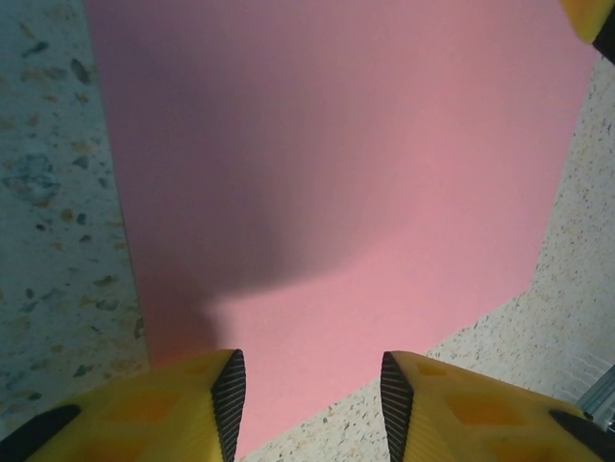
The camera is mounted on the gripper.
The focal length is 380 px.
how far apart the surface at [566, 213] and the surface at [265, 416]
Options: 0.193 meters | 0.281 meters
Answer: 0.193 meters
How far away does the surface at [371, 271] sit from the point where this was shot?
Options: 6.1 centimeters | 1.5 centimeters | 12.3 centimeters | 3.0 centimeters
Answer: 12.3 centimeters
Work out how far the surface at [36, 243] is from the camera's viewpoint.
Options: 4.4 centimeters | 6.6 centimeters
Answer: 6.6 centimeters
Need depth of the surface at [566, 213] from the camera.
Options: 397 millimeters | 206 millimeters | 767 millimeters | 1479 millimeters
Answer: 206 millimeters
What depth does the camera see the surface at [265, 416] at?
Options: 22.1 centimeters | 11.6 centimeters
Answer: 11.6 centimeters
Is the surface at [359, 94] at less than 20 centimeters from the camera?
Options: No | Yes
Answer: Yes
